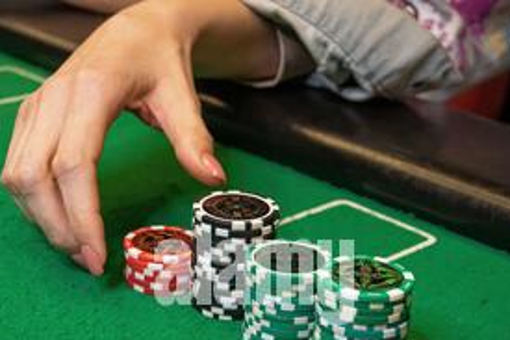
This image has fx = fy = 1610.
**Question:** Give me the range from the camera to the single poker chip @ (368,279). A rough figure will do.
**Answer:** 71cm from the camera.

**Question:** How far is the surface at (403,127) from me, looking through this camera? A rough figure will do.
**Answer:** Maybe 92cm.

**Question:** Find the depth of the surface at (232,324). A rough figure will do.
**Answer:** The surface at (232,324) sits about 76cm away.

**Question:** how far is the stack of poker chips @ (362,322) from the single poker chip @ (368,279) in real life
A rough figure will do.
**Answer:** My estimate is 2cm.

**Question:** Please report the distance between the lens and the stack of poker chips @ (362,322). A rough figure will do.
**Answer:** Its depth is about 70cm.

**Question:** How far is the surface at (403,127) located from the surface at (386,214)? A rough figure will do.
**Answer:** ~8cm

